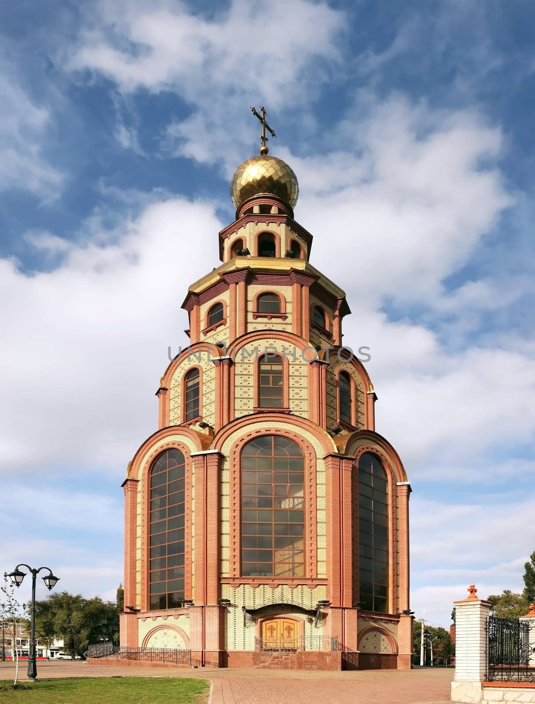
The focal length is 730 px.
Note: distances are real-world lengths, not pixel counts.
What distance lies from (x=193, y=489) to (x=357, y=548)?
8286mm

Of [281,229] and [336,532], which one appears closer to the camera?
[336,532]

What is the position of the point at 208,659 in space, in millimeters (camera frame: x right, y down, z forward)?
(-2509, 13178, 31391)

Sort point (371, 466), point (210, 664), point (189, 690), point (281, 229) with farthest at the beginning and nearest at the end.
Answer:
point (281, 229) → point (371, 466) → point (210, 664) → point (189, 690)

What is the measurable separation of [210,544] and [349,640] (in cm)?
739

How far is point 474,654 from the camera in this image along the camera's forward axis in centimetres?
1847

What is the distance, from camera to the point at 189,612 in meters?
33.1

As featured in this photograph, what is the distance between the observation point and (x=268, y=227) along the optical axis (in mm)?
44406

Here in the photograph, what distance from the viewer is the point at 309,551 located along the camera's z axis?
110 ft

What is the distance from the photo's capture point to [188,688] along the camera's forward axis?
67.5 feet

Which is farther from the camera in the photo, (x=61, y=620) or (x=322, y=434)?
(x=61, y=620)

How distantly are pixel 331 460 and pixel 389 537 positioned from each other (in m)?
5.93

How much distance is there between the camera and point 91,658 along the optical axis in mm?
35406

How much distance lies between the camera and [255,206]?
45688mm

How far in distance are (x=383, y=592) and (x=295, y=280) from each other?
55.9ft

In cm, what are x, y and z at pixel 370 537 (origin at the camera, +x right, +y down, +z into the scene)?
(505, 913, 3603)

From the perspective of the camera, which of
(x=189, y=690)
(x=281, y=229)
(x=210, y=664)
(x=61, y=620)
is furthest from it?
(x=61, y=620)

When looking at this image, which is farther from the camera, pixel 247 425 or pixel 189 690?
pixel 247 425

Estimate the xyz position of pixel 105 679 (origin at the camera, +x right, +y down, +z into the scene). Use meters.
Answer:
(-5.34, 10.81, 24.19)

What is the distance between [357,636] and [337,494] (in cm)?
638

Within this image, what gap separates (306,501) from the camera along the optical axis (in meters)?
34.4

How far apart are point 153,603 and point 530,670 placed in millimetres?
20752

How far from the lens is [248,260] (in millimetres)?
40938
